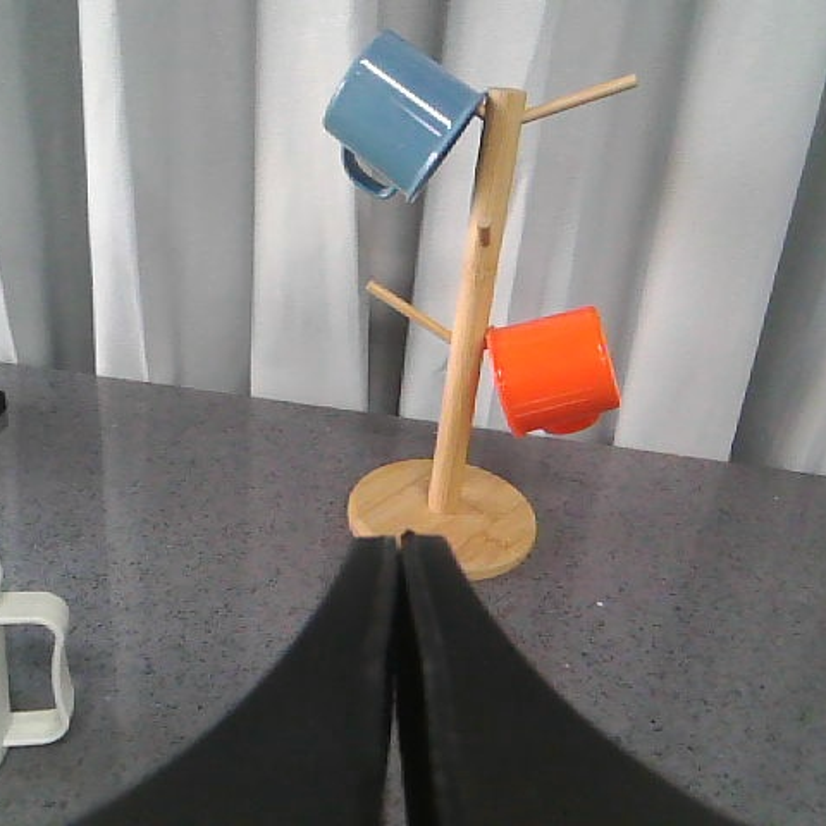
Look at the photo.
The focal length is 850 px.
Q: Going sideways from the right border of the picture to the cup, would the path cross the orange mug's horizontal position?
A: Yes
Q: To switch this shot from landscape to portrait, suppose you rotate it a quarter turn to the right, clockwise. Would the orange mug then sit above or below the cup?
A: Below
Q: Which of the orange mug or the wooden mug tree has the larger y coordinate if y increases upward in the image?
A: The orange mug
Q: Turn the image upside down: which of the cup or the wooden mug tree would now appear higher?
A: The wooden mug tree
